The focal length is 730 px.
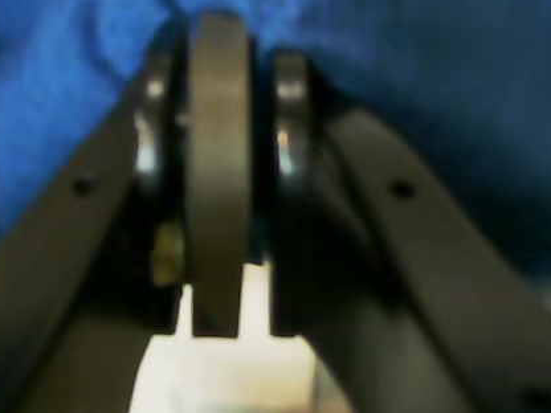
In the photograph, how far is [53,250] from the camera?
0.243 feet

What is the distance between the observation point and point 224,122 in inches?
3.63

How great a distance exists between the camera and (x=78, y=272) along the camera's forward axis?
0.071m

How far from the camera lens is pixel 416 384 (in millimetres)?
70

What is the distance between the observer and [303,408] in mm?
244

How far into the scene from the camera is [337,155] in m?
0.090

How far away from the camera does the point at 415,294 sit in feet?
0.229
